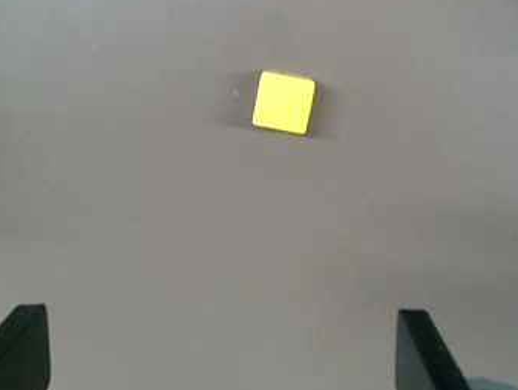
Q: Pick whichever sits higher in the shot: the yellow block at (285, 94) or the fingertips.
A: the yellow block at (285, 94)
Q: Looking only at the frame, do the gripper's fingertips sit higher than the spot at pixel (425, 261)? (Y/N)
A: N
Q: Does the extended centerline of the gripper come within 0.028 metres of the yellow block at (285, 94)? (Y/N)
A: N
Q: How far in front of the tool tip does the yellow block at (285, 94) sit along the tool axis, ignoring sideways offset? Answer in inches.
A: 15.0 inches
